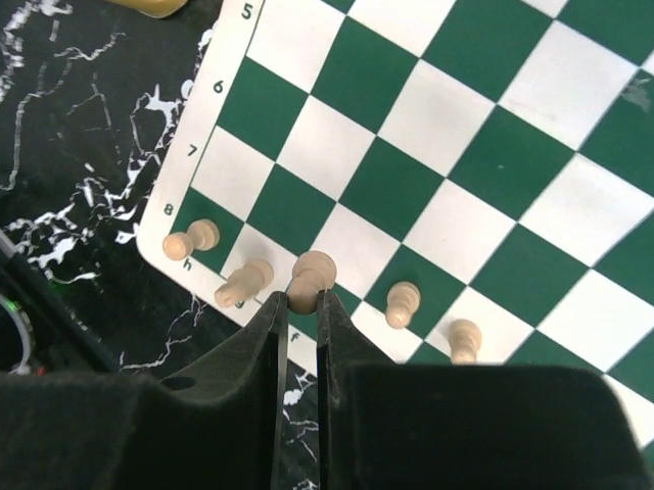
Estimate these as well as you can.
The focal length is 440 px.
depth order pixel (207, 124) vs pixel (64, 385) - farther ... pixel (207, 124)
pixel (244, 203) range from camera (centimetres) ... 23
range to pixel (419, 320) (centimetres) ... 22
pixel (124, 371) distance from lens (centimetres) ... 30
